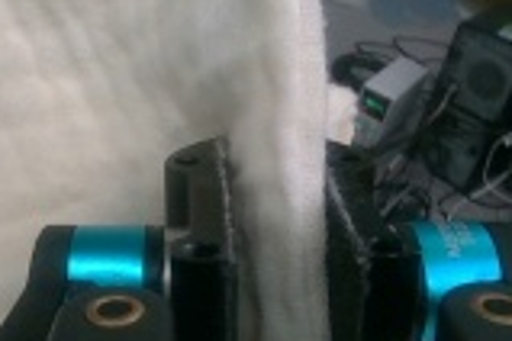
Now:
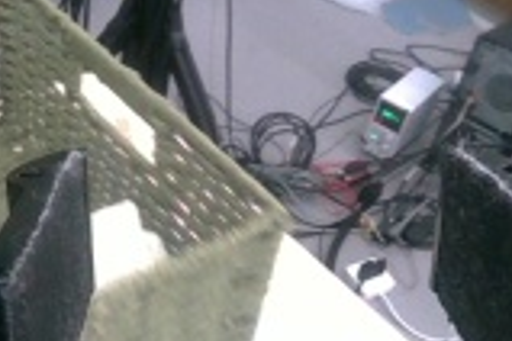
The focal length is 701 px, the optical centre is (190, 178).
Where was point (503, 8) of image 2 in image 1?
[489, 0]
